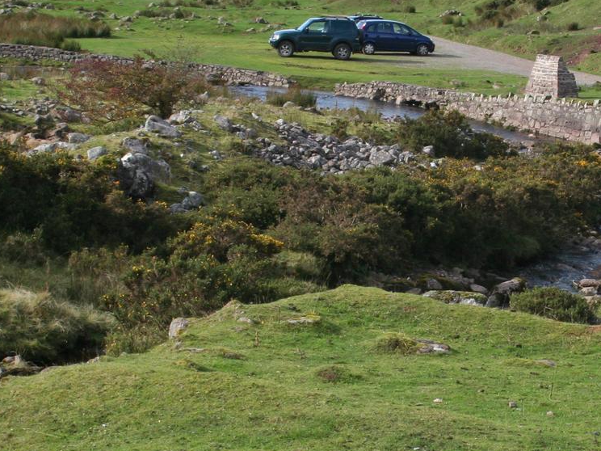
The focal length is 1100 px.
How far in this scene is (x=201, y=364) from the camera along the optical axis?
1603 centimetres

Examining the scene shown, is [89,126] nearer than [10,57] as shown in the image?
Yes

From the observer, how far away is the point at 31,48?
5837 cm

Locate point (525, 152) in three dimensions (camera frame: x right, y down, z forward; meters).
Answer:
(8.43, -2.77, 40.87)

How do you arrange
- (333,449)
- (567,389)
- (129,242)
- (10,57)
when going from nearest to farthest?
1. (333,449)
2. (567,389)
3. (129,242)
4. (10,57)

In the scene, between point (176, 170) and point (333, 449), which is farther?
point (176, 170)

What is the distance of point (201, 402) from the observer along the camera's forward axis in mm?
14125

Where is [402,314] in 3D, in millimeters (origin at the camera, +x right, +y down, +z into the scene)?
(1785, 1542, 19115)

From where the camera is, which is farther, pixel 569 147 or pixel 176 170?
pixel 569 147

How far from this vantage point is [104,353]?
19347mm

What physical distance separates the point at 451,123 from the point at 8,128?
15.3 metres

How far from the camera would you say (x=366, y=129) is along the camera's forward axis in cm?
4040

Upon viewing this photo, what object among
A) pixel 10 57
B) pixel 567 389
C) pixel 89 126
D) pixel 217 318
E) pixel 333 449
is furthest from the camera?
pixel 10 57

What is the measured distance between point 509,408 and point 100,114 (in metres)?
24.6

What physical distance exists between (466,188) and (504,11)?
49207 millimetres

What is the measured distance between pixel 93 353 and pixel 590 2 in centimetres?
5783

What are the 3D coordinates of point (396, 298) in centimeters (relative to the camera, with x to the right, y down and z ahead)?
(174, 133, 1995)

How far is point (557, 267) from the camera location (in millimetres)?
28866

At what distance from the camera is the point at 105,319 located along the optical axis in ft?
70.3

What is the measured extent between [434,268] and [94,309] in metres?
9.18

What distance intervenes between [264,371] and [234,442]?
2.96 meters

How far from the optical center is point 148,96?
38.2 m

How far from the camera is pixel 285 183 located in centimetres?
2962
